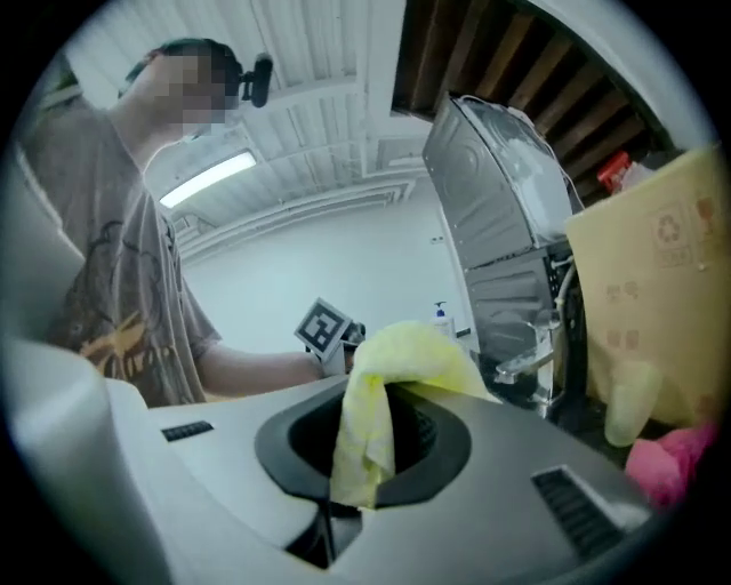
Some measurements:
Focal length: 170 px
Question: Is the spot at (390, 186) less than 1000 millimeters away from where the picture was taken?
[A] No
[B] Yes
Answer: [A]

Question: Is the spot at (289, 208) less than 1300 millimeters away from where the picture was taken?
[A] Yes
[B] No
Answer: [B]

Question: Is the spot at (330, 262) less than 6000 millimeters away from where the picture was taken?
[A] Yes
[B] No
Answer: [A]

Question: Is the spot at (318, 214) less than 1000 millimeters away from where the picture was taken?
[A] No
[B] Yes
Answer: [A]

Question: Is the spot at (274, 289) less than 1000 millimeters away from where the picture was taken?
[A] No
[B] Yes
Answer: [A]

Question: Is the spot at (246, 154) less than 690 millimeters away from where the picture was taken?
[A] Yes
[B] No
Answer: [B]

